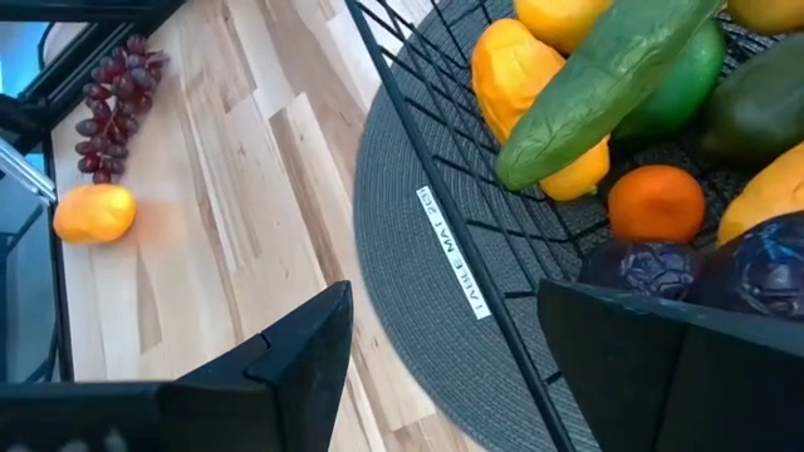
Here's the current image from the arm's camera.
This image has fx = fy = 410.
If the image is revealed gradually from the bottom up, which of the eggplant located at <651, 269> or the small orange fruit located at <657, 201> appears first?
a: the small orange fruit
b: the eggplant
b
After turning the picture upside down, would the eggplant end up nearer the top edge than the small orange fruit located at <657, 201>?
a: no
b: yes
b
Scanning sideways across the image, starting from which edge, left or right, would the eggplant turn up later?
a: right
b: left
b
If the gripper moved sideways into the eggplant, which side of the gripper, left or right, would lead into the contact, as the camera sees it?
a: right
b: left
a
